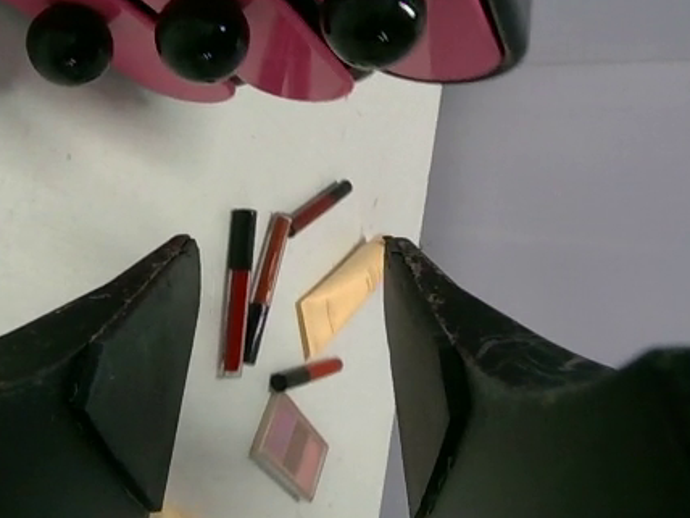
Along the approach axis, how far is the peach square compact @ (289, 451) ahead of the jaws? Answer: 5.9 cm
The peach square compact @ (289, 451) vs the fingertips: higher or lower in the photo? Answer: lower
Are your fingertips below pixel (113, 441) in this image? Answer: nope
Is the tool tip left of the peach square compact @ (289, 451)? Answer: nope
